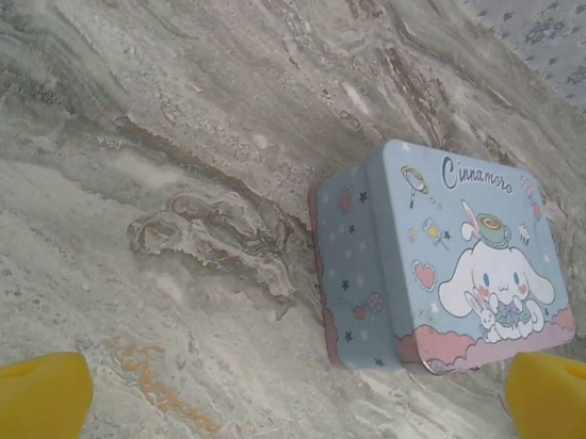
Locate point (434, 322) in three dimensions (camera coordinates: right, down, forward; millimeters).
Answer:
(72, 52, 213)

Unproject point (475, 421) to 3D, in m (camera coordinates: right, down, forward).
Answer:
(0.141, 0.156, 0.324)

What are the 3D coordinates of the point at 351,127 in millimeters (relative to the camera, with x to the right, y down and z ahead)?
(46, -73, 333)

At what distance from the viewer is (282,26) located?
31.9cm

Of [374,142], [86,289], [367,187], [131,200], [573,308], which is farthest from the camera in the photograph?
[573,308]

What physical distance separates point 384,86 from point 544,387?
1.091ft

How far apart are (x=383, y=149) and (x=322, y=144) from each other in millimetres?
85

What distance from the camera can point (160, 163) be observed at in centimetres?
23.0

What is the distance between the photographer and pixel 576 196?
56.7 cm

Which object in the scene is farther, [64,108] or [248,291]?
[248,291]

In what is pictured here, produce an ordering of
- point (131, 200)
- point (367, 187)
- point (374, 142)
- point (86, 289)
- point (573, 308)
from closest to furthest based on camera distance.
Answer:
point (86, 289)
point (131, 200)
point (367, 187)
point (374, 142)
point (573, 308)

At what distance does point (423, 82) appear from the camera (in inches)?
16.41

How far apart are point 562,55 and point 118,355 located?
0.693 m

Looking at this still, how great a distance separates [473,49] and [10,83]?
0.494 meters

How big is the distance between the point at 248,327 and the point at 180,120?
126 millimetres

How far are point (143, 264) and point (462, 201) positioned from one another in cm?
18.9

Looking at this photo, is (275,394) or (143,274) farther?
(275,394)

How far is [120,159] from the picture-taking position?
0.217 meters

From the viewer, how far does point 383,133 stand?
35.5cm

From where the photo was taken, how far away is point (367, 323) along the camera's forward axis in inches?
9.16

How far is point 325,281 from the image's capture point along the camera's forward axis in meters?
0.265

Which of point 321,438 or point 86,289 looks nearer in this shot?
point 86,289

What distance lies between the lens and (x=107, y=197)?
208 millimetres
